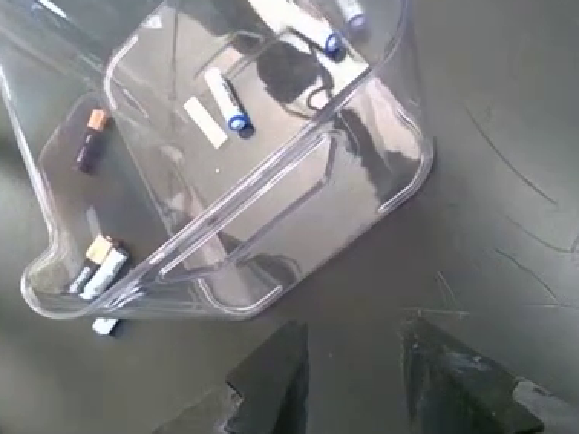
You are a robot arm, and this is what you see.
Treating the image as a 2D array with row 0 at the bottom, is the silvery-white battery near (120, 253) in a higher-numbered row than the black-and-copper battery near (92, 146)?
no
Seen from the camera, would moving leftward make the gripper's sideways miss of the silvery-white battery near (120, 253) worse?
no
Which side of the white battery near (228, 105) would I tap, left or right as seen in the image, to move it closer to the black-and-copper battery near (92, 146)?
right
Compared with the silvery-white battery near (120, 253), which side edge of the frame is the white battery near (228, 105) farther from, right or left?
left
